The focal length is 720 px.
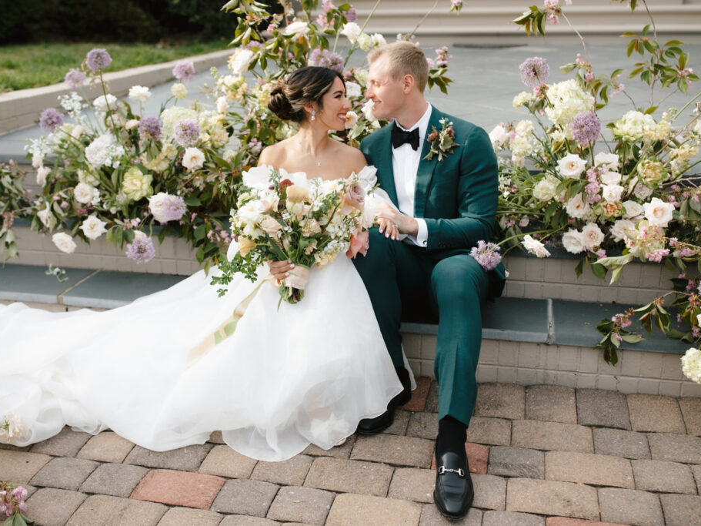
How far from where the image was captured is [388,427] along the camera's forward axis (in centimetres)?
273

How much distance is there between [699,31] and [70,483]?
25.1ft

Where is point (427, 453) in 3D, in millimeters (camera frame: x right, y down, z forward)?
(275, 682, 2573)

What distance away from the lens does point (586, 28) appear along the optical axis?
7814 millimetres

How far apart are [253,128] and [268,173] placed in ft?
2.27

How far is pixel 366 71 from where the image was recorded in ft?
11.7

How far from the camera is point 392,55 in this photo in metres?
2.94

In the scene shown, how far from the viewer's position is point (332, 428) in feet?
8.57

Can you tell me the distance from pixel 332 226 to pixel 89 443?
4.04 feet

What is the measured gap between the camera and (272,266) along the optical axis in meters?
2.65

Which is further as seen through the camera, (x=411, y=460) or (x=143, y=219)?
(x=143, y=219)

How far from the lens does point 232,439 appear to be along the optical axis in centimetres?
264

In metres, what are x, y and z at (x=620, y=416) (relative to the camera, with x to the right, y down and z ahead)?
(1.03, 0.58, 2.75)

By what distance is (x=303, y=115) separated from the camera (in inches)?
120

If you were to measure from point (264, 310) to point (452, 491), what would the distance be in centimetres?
94

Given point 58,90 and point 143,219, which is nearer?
point 143,219

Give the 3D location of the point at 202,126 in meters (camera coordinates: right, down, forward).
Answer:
(-0.73, -0.67, 3.54)

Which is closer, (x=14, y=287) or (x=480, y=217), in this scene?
(x=480, y=217)

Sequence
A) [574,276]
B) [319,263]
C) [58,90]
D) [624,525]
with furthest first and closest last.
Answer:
[58,90] > [574,276] > [319,263] > [624,525]

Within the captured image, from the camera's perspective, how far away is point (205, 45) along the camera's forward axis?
9510 millimetres

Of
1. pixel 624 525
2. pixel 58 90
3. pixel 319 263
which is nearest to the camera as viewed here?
pixel 624 525

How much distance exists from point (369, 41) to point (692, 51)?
16.3 feet

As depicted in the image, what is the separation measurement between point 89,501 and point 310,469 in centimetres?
74
